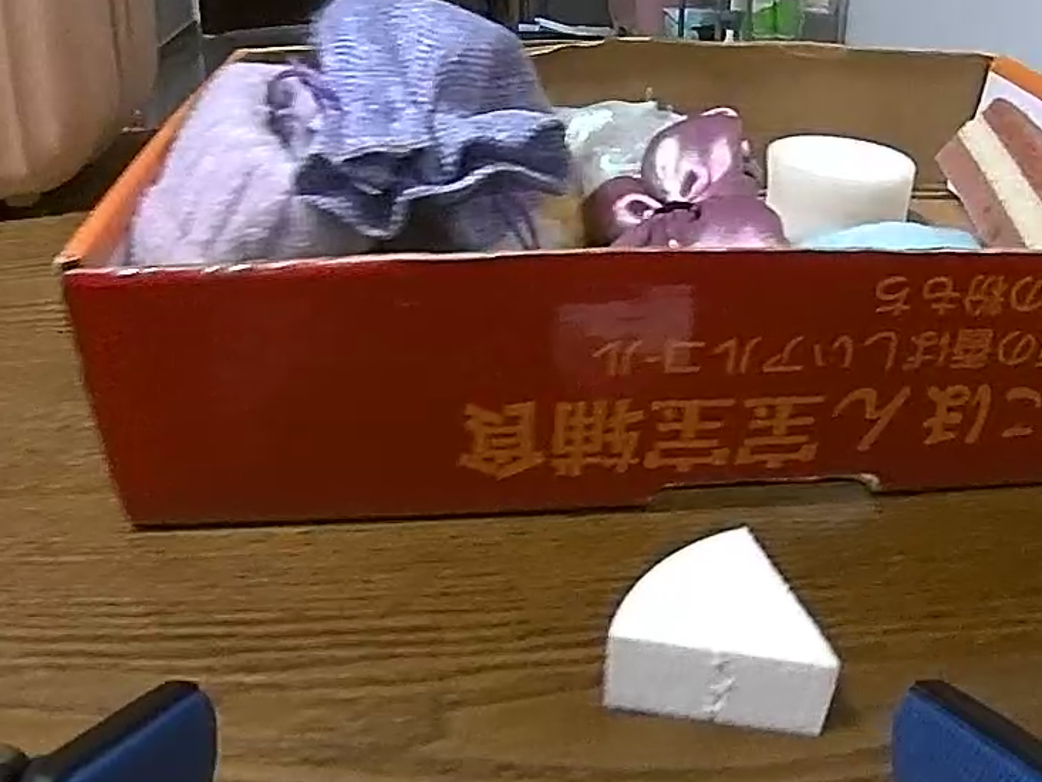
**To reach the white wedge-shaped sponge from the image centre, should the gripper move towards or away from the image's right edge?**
towards

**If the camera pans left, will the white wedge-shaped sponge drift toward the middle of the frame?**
no

